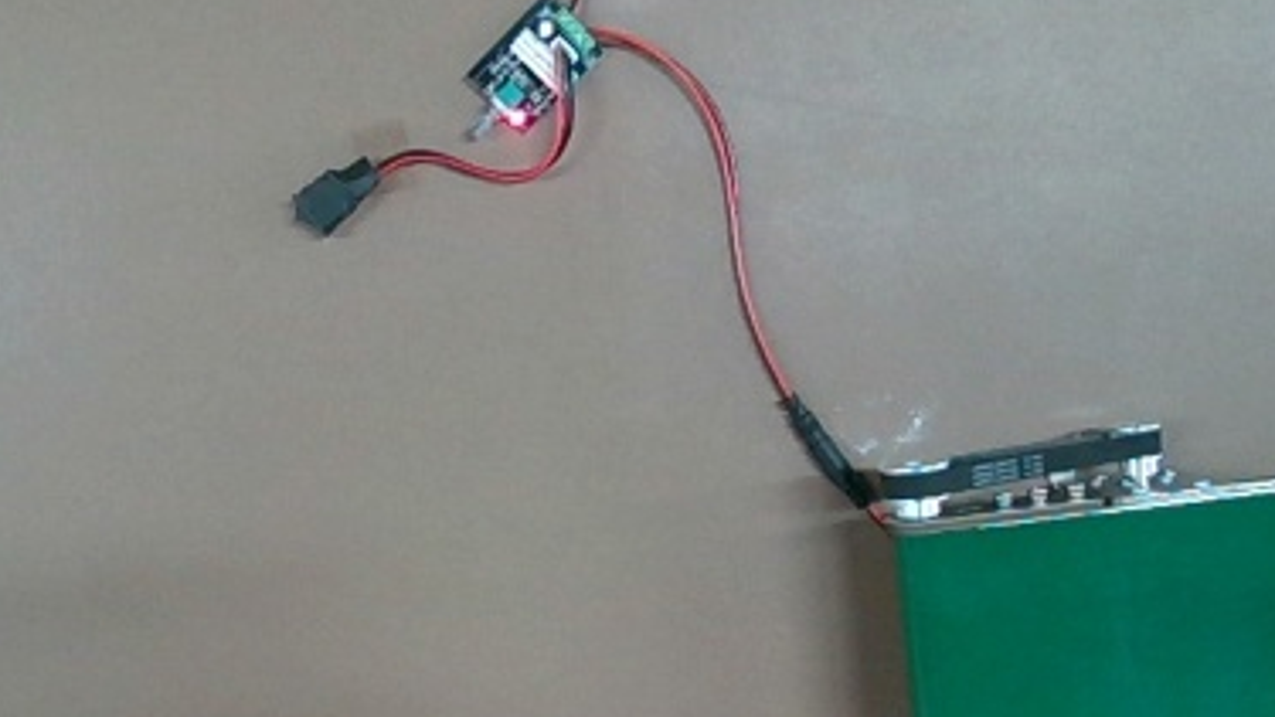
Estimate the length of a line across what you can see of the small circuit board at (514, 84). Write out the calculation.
Actual size ≈ 5.9 cm
Opposite edges: (477, 122), (578, 21)
Size in the image = √((578 − 477)² + (122 − 21)²) = 143 px
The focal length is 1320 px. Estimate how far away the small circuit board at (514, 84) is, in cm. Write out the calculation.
Depth = focal length × actual size / size in the image = 1320 × 5.9 / 143 = 54.5 cm
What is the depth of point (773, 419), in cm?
58.2
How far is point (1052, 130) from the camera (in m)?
0.56
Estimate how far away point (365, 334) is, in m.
0.58
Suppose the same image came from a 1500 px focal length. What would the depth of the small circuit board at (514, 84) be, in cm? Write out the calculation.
Depth = focal length × actual size / size in the image = 1500 × 5.9 / 143 = 61.9 cm
